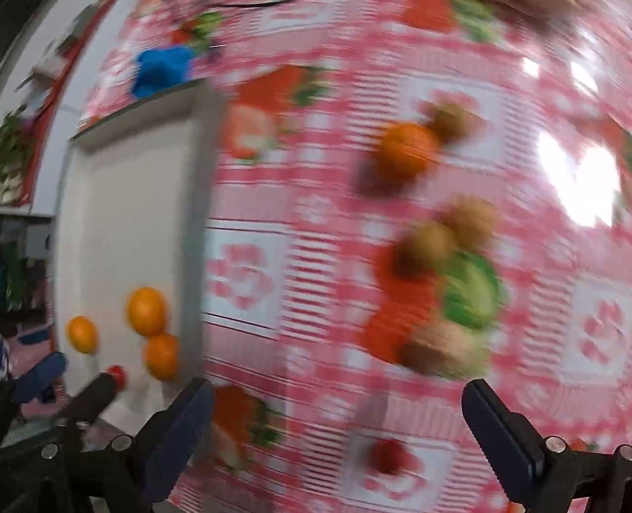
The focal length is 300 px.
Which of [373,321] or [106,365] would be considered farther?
[106,365]

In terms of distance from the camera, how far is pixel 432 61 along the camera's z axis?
164 millimetres

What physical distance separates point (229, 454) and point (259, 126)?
0.248 meters

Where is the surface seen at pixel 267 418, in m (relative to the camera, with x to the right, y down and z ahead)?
(-0.035, 0.110, 0.180)

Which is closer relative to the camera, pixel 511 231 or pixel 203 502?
pixel 511 231

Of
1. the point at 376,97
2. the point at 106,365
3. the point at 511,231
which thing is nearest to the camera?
the point at 511,231

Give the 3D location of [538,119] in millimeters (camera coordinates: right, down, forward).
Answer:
(143, -98, 142)

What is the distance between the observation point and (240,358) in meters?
0.188

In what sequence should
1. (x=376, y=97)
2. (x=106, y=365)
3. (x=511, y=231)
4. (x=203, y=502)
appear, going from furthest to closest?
(x=106, y=365) > (x=203, y=502) > (x=376, y=97) > (x=511, y=231)

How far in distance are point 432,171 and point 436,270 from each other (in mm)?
59

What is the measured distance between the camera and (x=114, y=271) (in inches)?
8.94

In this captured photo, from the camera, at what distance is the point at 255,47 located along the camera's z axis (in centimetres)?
20.4

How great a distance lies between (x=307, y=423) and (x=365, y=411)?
40 millimetres

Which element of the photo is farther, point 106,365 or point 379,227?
point 106,365

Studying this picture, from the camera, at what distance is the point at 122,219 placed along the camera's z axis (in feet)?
0.746

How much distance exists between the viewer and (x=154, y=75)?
0.207 metres

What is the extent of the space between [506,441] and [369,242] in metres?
0.128

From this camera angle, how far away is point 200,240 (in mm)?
203

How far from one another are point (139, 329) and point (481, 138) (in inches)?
10.30

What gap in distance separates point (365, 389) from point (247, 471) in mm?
122

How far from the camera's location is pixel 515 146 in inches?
5.78

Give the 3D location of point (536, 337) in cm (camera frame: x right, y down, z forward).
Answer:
(13.1, 4.4, 13.6)

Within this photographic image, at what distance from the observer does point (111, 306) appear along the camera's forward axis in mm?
227
